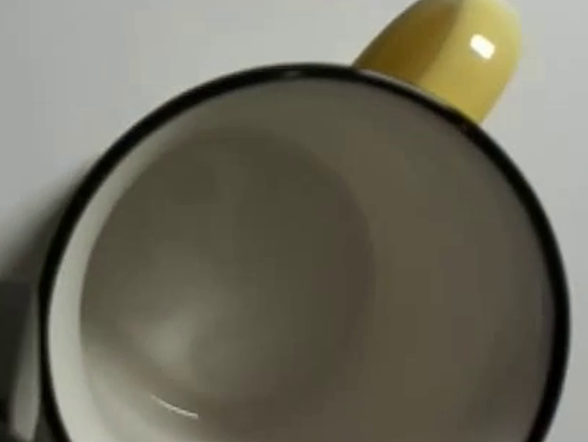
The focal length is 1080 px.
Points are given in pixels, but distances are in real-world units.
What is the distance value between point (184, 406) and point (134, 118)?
7.3 centimetres

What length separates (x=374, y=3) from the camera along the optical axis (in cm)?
27.7

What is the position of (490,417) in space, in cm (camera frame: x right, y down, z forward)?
(3.4, 3.5, 20.3)

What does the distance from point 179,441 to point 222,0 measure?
108 mm

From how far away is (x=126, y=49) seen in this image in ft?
0.865

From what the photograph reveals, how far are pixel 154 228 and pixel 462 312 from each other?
7.2 centimetres

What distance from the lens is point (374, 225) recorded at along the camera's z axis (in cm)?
23.8

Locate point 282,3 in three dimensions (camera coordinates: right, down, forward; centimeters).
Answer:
(-0.3, -5.5, 27.1)

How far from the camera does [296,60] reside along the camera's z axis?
0.274 metres

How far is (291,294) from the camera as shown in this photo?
0.250m

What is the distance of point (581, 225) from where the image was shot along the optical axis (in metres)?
0.297

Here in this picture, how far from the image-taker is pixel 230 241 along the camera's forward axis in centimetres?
24.8

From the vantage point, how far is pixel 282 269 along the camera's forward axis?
9.85 inches

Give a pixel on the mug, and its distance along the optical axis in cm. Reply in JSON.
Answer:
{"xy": [272, 273], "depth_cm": 25.0}
